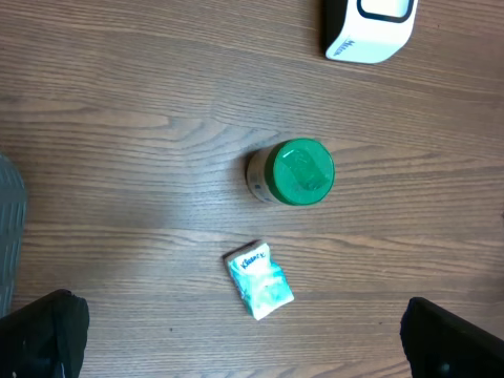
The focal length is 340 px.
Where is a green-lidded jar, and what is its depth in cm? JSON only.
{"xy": [292, 167], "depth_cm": 32.1}
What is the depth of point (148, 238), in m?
0.368
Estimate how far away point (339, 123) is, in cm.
43.3
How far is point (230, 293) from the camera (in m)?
0.393
